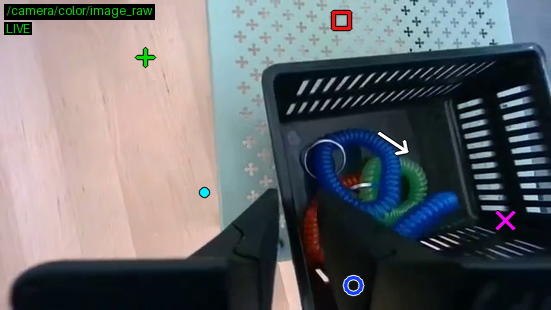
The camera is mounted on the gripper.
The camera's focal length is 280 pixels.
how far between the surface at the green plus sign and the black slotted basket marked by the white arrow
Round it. 28 cm
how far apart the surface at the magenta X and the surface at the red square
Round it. 16 cm
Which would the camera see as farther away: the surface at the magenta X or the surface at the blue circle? The surface at the magenta X
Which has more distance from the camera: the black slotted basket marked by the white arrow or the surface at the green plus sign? The surface at the green plus sign
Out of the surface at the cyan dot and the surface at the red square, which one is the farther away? The surface at the cyan dot
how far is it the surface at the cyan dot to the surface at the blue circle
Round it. 25 cm
